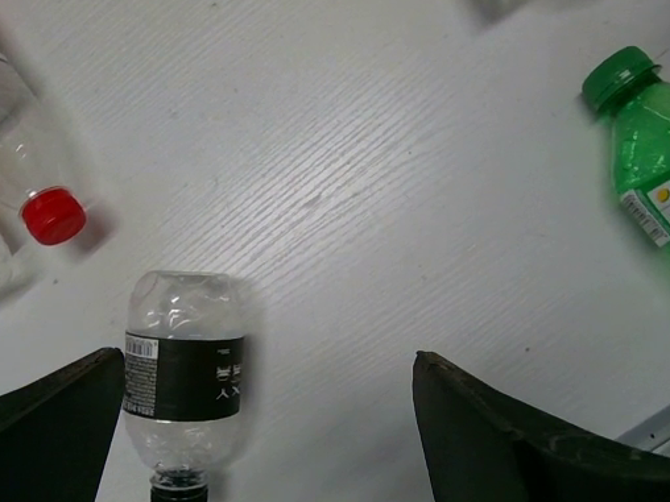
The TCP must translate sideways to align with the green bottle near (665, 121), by 18.5 cm right.
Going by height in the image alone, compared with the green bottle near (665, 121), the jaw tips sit lower.
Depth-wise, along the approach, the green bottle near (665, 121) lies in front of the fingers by 14.1 cm.
